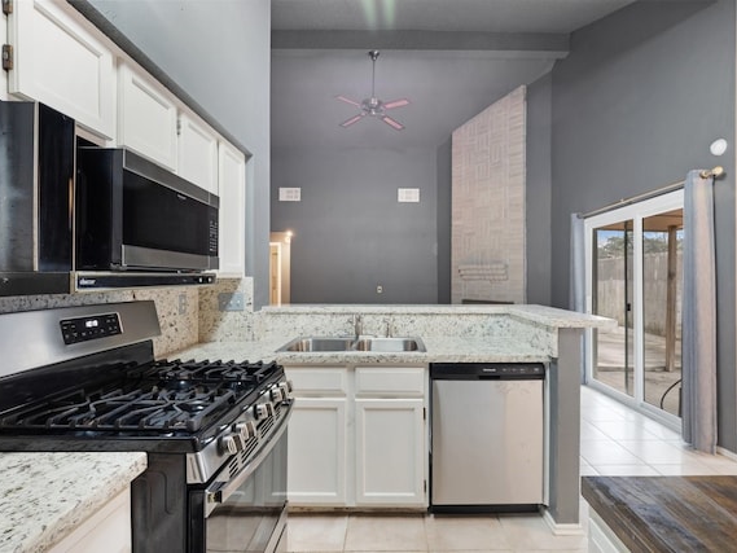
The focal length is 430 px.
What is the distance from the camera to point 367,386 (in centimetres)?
227

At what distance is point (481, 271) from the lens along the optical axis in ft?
20.4

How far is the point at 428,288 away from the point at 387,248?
951 mm

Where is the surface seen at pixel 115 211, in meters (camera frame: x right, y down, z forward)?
(-0.72, -0.19, 1.25)

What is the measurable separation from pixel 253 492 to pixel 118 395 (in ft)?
1.82

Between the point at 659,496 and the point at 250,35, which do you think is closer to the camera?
the point at 659,496

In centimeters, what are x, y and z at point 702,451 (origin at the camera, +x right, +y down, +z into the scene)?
(250, 131, 308)

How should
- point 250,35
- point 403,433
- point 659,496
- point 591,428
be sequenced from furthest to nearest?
1. point 591,428
2. point 250,35
3. point 403,433
4. point 659,496

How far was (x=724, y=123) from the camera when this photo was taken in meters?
3.07

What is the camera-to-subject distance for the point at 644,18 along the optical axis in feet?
13.1

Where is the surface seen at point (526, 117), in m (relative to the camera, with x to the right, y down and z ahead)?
(2.22, -2.23, 5.86)

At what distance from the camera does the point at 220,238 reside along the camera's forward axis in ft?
7.46

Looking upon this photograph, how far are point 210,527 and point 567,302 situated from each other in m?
5.06

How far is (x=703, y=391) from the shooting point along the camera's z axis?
3051 millimetres

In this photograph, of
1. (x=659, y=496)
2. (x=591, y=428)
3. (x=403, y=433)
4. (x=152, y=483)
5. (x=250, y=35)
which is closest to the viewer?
(x=659, y=496)

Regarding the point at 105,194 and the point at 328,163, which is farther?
the point at 328,163

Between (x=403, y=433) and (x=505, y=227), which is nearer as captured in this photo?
(x=403, y=433)

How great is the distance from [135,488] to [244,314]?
1722 millimetres

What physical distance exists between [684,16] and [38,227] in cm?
469

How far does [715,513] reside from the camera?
81 centimetres

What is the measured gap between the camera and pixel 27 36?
3.60ft

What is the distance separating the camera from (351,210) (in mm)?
7170

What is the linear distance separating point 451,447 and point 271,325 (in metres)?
1.41
